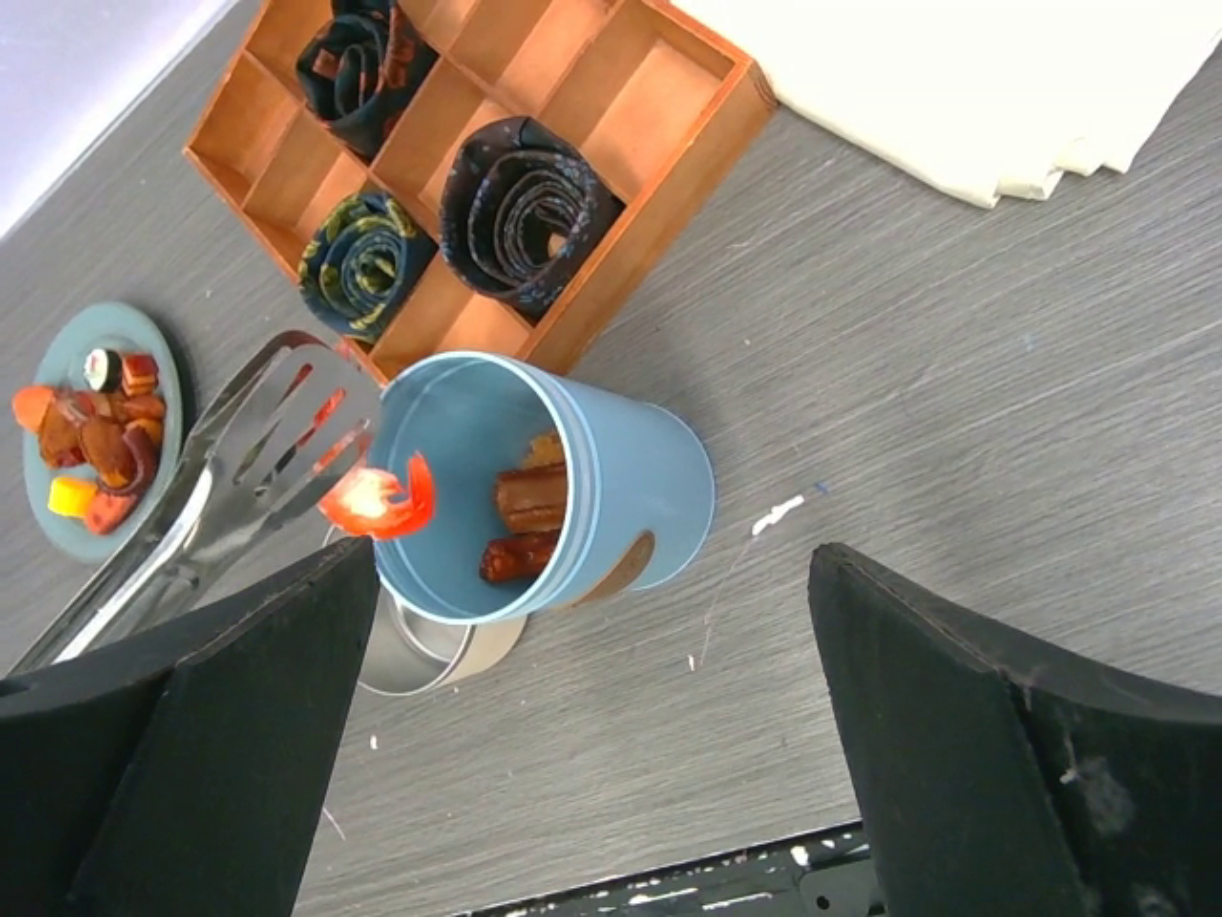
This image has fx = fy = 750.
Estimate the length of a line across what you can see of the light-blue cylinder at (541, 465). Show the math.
Physical size ≈ 8.8 cm
Edges: (536, 370), (550, 606)
Size in the image = √((550 − 536)² + (606 − 370)²) = 236 px
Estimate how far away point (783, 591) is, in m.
0.380
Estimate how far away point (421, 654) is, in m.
0.465
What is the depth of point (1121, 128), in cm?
31.2
